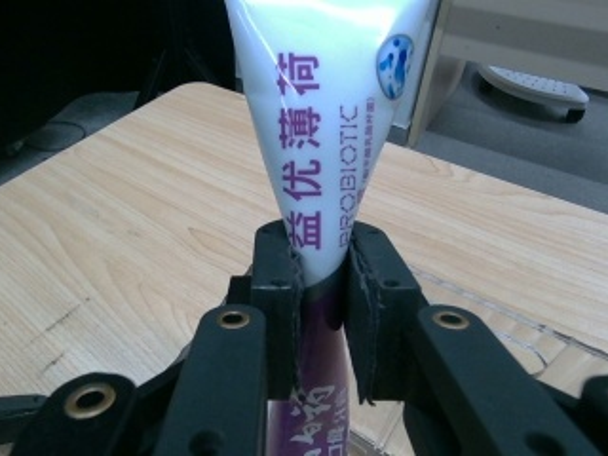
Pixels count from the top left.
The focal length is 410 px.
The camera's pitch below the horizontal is 45 deg.
